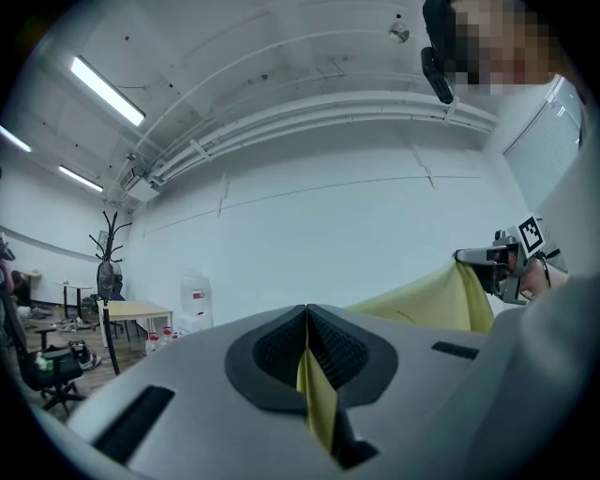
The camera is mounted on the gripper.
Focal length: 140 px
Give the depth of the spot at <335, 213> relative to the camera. It's about 129.3 centimetres away.
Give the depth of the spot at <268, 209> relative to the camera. It's about 147.7 centimetres away.
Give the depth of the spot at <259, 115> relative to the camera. It's about 106.5 centimetres away.
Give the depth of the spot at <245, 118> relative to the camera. It's about 109.0 centimetres away.
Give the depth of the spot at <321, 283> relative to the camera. It's about 116.5 centimetres away.
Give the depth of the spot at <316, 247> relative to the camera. It's about 125.3 centimetres away.
